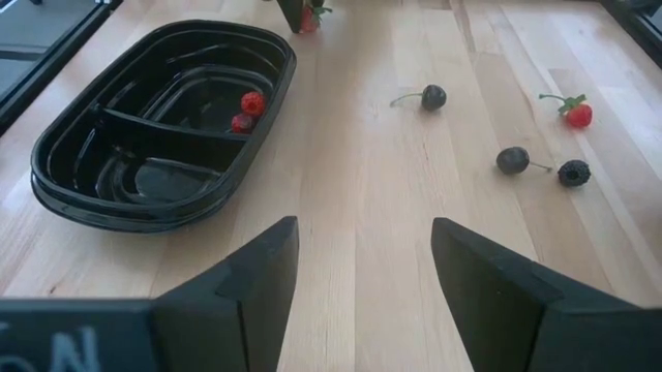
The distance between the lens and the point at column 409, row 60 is 0.414 meters.
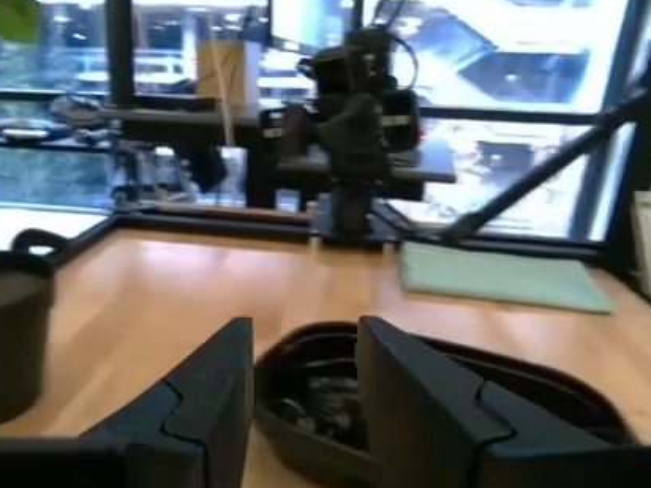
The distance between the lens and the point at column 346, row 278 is 0.649 meters.
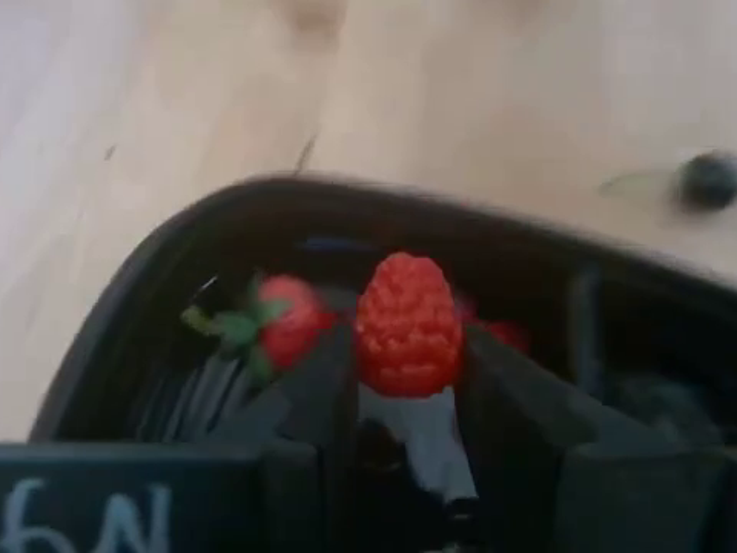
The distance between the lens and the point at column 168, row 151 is 0.229 meters.
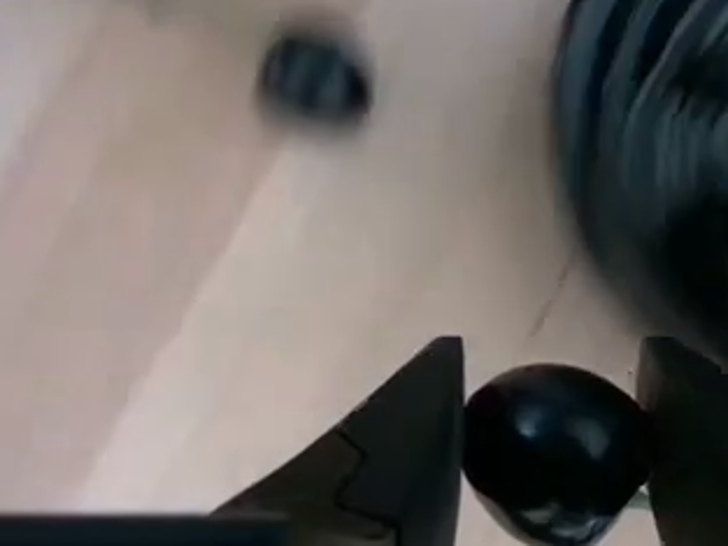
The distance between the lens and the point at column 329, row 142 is 0.179 meters.
